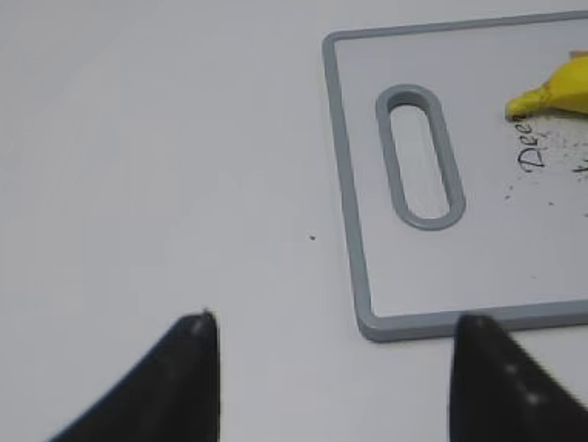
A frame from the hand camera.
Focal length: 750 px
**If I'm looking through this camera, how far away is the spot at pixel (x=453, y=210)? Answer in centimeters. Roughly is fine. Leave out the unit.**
42

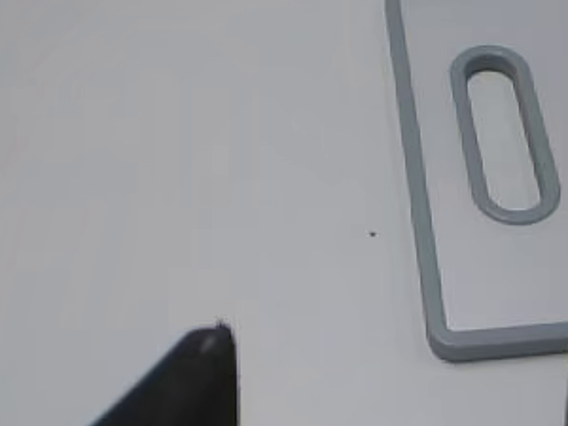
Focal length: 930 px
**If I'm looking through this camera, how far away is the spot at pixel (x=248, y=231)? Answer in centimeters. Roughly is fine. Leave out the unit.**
43

